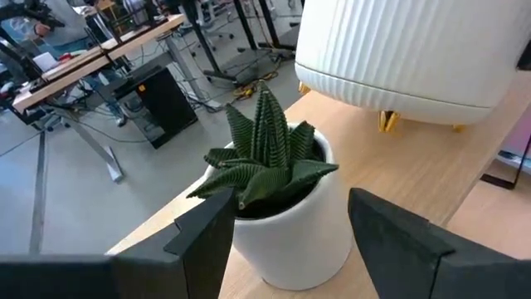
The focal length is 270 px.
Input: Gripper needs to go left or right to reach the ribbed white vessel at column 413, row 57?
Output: Going by the photo, right.
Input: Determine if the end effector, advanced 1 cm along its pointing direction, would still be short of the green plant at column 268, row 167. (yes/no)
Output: Yes.
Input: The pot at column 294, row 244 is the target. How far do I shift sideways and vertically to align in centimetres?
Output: Move the gripper 0.3 cm right and 3.5 cm down.
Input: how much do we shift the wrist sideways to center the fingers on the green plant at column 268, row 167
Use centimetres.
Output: I'd say 1.0 cm left.
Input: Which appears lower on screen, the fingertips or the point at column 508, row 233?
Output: The point at column 508, row 233 is lower in the shot.
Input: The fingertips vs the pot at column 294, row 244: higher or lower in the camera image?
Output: In the camera image, the fingertips appear higher than the pot at column 294, row 244.
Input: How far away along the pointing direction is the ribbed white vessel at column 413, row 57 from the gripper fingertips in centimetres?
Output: Approximately 5.6 cm.
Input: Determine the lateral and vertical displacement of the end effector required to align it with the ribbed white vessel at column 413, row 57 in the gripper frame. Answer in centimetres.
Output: The in-plane displacement from the gripper axis to the ribbed white vessel at column 413, row 57 amounts to 6.8 cm right and 5.4 cm up.
